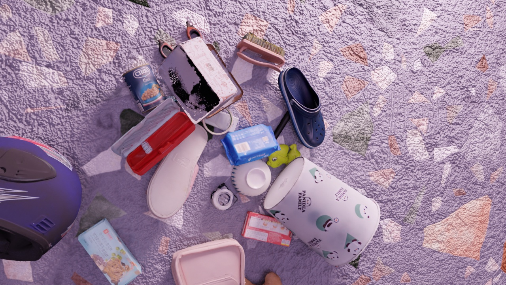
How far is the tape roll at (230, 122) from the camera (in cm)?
101.2
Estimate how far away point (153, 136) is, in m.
0.889
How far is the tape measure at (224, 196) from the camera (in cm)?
103.7
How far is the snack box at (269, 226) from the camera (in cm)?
108.3
